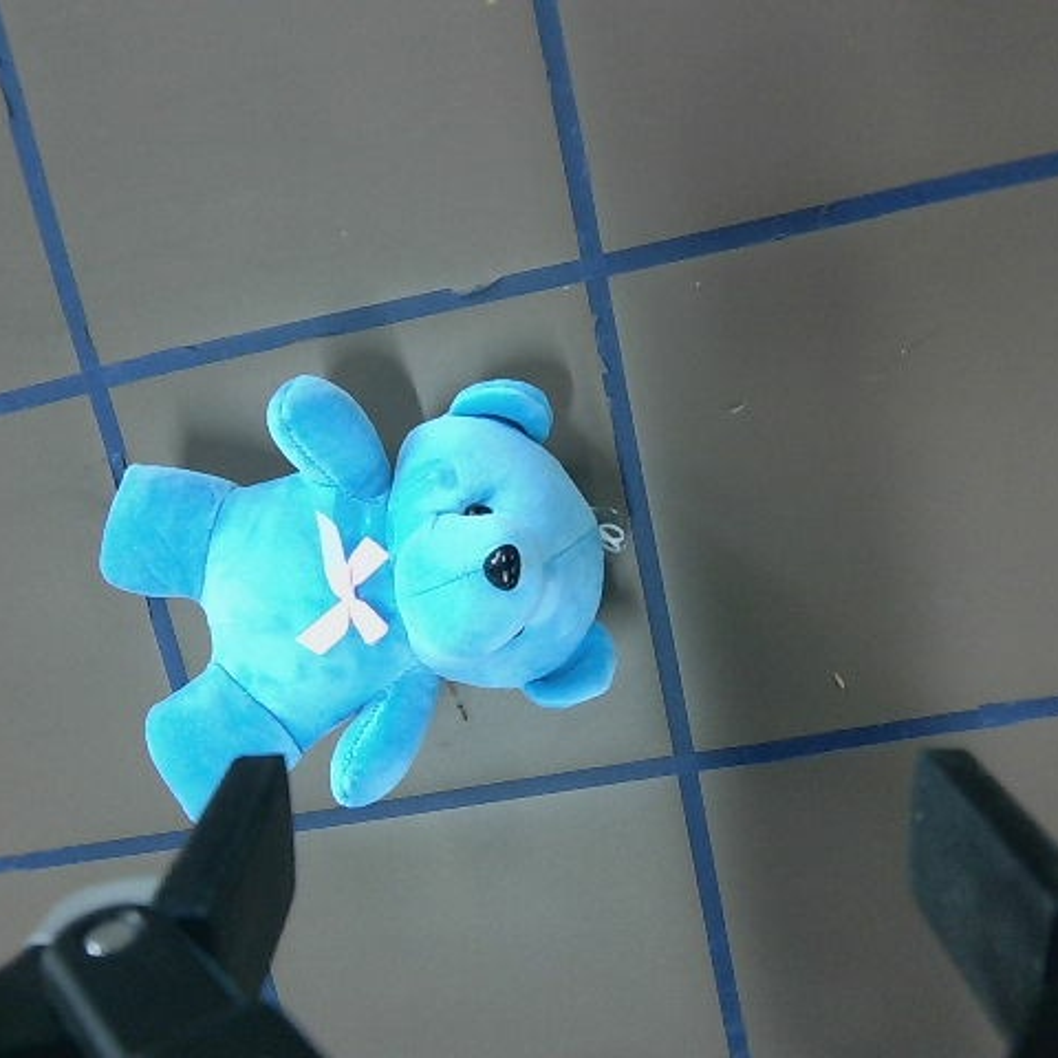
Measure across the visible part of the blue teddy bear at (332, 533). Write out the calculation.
True span ≈ 15.3 cm
Edge pixels: (270, 402), (426, 731)
Span in the image = √((426 − 270)² + (731 − 402)²) = 364 px
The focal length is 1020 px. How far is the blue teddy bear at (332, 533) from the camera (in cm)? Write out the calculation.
Distance = focal length × true span / span in the image = 1020 × 15.3 / 364 = 42.9 cm
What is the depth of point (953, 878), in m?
0.127
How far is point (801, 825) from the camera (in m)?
0.476
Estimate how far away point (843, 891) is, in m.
0.479
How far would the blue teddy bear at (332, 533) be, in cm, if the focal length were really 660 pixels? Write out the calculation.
Distance = focal length × true span / span in the image = 660 × 15.3 / 364 = 27.7 cm
